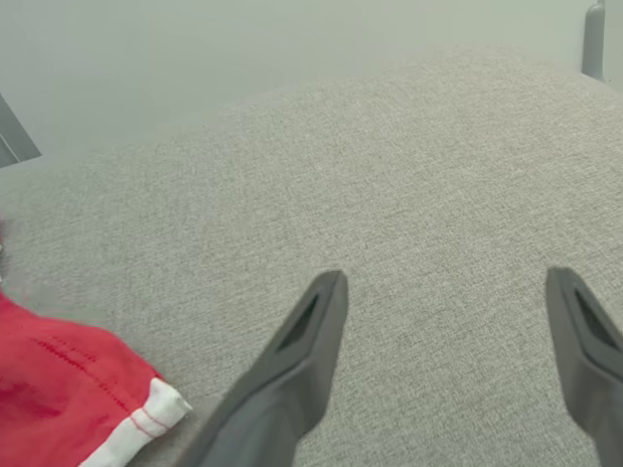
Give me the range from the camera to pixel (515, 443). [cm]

16.4 cm

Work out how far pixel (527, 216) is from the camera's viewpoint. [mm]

243 mm

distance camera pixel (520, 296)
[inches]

8.1 in

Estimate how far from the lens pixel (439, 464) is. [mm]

167 mm

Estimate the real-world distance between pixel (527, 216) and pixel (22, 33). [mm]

714 mm

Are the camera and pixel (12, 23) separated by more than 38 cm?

Yes

